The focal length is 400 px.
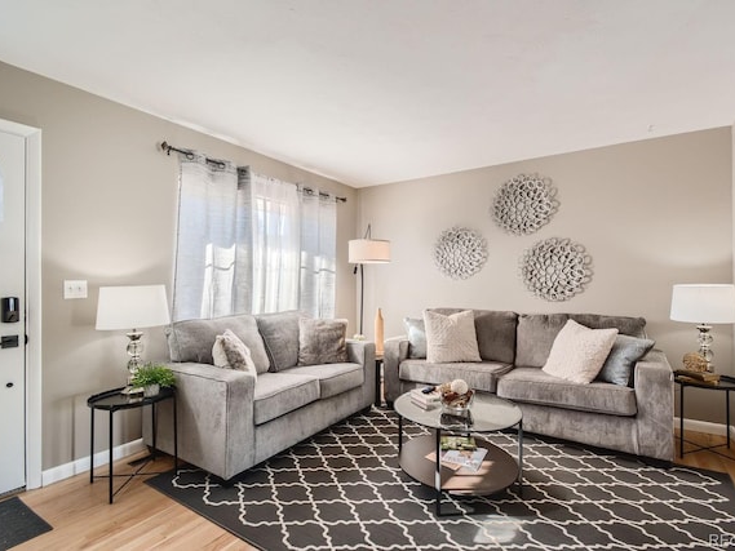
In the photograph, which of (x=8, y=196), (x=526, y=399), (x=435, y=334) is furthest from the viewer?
(x=435, y=334)

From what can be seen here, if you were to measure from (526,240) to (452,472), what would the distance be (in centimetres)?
256

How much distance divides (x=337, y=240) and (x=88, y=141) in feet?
8.92

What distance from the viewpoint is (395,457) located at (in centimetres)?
278

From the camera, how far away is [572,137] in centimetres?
341

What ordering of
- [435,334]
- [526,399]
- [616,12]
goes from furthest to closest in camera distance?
[435,334] → [526,399] → [616,12]

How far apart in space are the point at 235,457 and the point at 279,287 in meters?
1.88

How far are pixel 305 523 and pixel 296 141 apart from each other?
2.93 meters

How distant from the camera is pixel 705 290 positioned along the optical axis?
2.69m

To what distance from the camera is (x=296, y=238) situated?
13.8 feet

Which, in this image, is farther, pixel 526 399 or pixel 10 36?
pixel 526 399

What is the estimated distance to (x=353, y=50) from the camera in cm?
216

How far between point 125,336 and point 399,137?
8.65 ft

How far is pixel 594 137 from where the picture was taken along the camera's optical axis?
3.41 meters

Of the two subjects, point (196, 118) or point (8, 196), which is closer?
point (8, 196)

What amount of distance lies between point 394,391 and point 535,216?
224 centimetres

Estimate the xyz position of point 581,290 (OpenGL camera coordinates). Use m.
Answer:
(2.04, -0.15, -3.71)

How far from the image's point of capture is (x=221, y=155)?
355 centimetres

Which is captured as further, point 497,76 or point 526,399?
point 526,399

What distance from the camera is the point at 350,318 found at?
5.13m

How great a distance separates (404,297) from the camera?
15.9 feet

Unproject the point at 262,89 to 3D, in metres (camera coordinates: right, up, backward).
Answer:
(-0.68, 1.22, -2.63)

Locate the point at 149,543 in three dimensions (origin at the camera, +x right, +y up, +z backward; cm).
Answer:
(-103, -127, -191)
